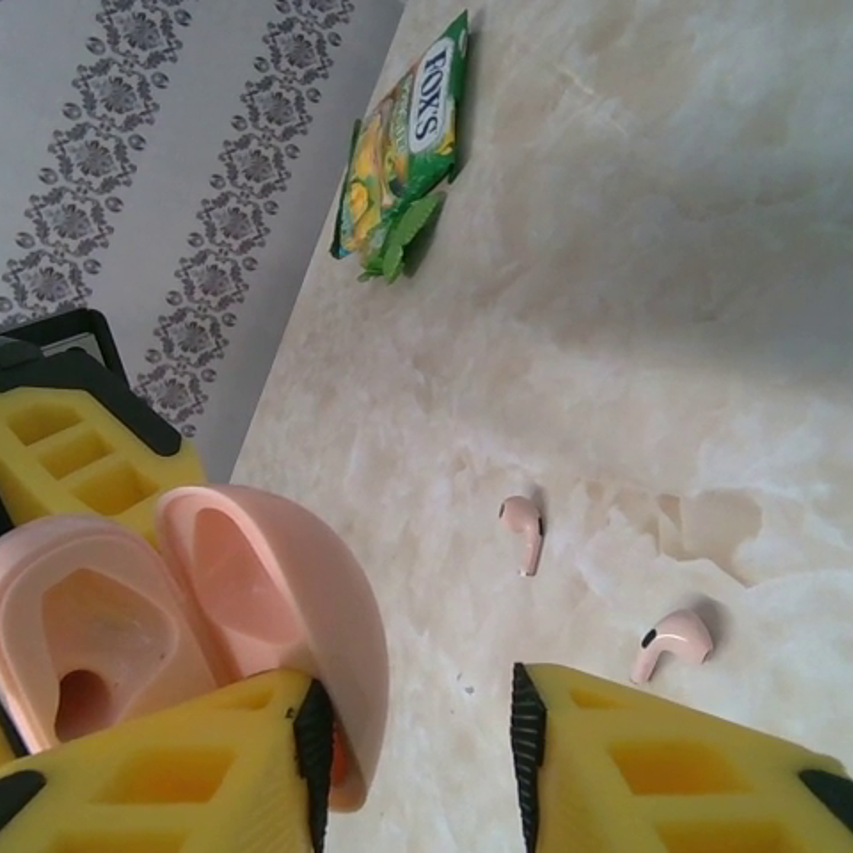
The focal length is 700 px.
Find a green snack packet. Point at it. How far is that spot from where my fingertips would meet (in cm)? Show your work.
Where the fingertips would meet: pixel (426, 698), depth ~ 9.3 cm
Green snack packet: pixel (407, 150), depth ~ 47.9 cm
Ahead = object depth - fingertip depth = 47.9 - 9.3 = 38.6 cm
Right of the fingertips ~ -1.0 cm
Down from the fingertips ~ -23.0 cm
Straight-line distance = sqrt(ahead**2 + right**2 + down**2) = sqrt(38.6**2 + (-1.0)**2 + (-23.0)**2) = 44.9 cm
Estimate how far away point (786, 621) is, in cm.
19.5
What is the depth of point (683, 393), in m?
0.25
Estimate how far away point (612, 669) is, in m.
0.24
